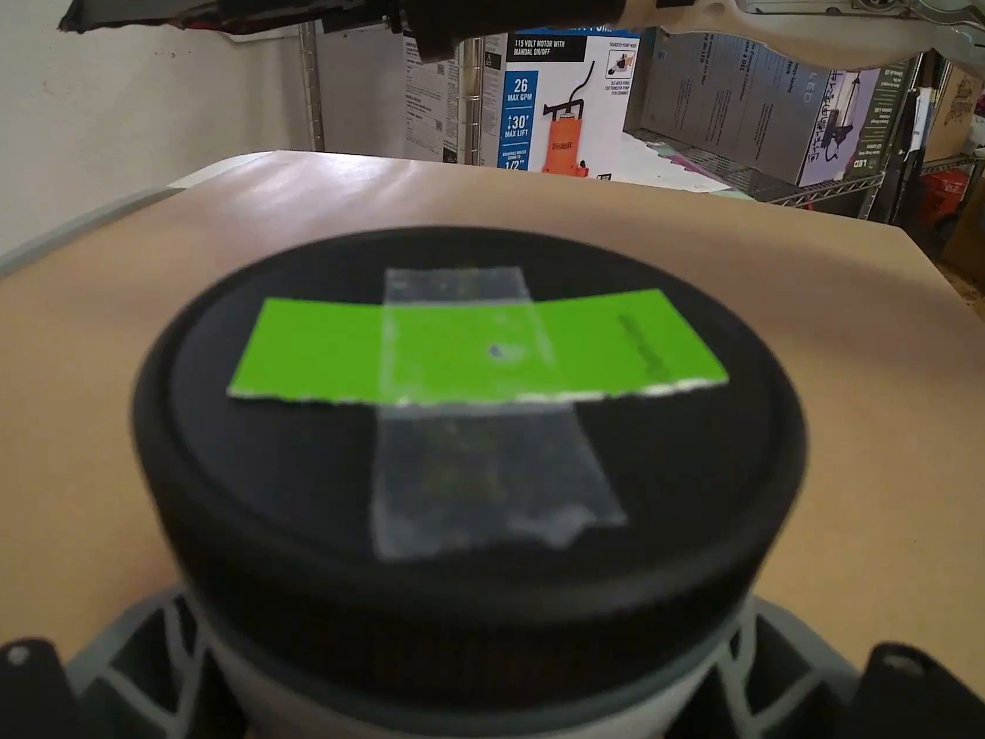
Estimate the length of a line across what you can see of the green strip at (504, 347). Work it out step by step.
True size: about 5.6 cm
Edges: (243, 354), (704, 343)
Size in pixels = sqrt((704 - 243)^2 + (354 - 343)^2) = 461 px
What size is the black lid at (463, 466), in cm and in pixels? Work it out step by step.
True size: about 6.5 cm
Edges: (136, 445), (797, 489)
Size in pixels = sqrt((797 - 136)^2 + (489 - 445)^2) = 662 px
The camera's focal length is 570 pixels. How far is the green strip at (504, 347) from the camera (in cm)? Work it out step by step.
Distance = focal length * true size / size in pixels = 570 * 5.6 / 461 = 6.9 cm
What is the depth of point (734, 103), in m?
1.078
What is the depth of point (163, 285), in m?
0.239
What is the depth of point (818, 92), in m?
0.920
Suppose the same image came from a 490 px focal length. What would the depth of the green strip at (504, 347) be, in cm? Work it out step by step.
Distance = focal length * true size / size in pixels = 490 * 5.6 / 461 = 6.0 cm
